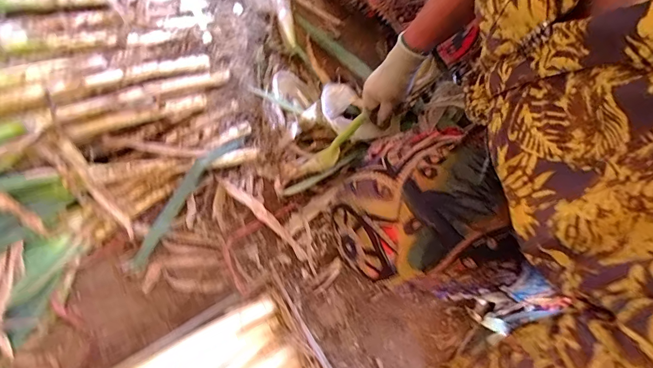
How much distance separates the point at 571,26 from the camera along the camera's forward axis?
0.722 feet

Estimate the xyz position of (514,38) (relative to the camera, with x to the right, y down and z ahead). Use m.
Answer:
(0.138, -0.107, 0.286)

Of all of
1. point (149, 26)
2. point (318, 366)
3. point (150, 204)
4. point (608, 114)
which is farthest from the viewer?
point (150, 204)

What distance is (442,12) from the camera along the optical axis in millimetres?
513

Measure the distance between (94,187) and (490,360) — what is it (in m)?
0.64

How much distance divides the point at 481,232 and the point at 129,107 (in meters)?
0.56

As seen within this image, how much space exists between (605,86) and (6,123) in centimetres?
71.1

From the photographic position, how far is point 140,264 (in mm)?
689

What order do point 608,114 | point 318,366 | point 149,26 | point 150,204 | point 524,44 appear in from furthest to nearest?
point 150,204 → point 149,26 → point 318,366 → point 524,44 → point 608,114

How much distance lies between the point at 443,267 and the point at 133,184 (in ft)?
1.92

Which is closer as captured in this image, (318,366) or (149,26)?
(318,366)

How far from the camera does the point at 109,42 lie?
609mm

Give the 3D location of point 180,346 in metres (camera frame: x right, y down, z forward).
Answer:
(-0.208, 0.232, 0.555)

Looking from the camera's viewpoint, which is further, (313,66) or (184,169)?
(313,66)

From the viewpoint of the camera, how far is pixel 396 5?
2.355 ft

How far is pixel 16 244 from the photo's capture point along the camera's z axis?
61.5 cm

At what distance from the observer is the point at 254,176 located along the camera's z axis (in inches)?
29.03

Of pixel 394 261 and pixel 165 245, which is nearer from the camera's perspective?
pixel 394 261

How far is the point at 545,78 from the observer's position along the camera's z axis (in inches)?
10.32

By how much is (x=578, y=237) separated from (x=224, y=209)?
58.6 cm

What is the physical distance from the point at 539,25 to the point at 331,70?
0.57 meters

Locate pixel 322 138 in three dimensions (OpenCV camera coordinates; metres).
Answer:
(-0.008, -0.086, 0.739)

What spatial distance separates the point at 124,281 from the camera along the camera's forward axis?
68.8 cm
